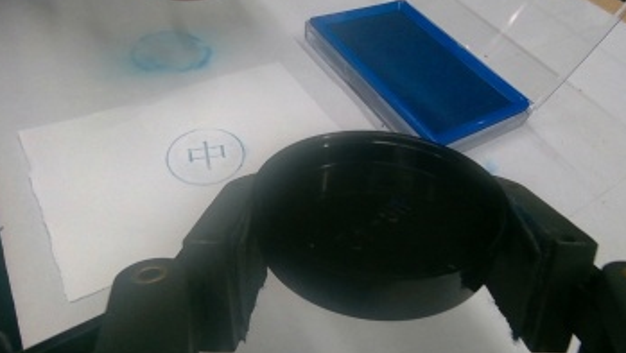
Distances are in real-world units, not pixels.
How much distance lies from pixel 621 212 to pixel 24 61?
35.6 cm

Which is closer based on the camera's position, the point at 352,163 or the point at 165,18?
the point at 352,163

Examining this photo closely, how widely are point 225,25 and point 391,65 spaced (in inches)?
4.84

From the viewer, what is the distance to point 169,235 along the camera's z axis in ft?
0.580

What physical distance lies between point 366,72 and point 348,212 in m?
0.153

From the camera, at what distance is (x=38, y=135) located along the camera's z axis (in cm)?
20.8

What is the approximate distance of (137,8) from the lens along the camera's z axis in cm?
28.9

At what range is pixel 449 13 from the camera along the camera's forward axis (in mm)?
329

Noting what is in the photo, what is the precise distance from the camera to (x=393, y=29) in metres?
0.276

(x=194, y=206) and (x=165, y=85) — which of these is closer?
(x=194, y=206)

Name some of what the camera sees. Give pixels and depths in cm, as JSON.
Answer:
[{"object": "round black cap", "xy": [381, 221], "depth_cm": 10.6}]

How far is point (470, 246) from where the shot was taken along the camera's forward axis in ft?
0.296

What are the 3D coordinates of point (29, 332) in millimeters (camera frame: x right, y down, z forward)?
(-104, 58, 148)

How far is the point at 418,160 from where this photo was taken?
122 mm

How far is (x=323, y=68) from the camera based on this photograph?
0.263 meters

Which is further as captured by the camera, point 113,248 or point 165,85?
point 165,85

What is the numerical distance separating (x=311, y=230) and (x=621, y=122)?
10.66 inches

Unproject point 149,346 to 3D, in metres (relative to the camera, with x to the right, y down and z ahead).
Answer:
(-0.022, 0.023, 0.054)
